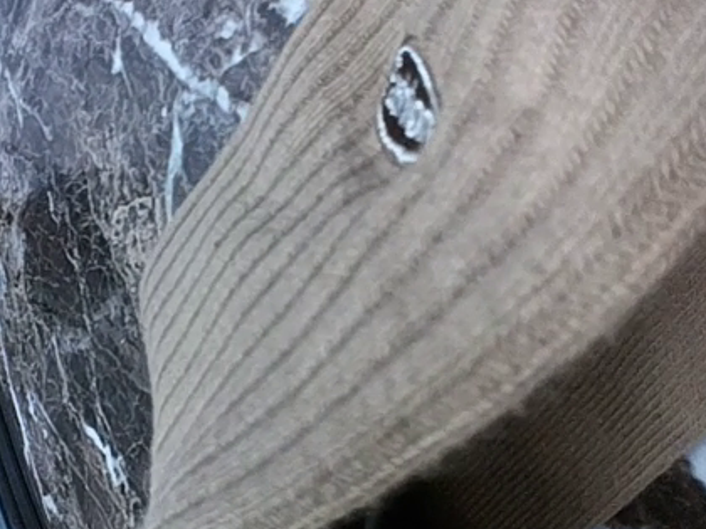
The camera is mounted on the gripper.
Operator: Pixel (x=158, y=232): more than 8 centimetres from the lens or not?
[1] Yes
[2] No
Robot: [1] Yes
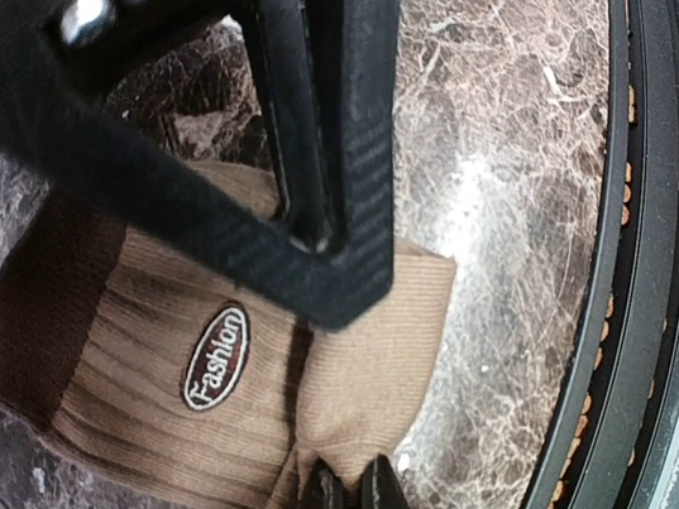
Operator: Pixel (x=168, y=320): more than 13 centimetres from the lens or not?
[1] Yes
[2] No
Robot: [2] No
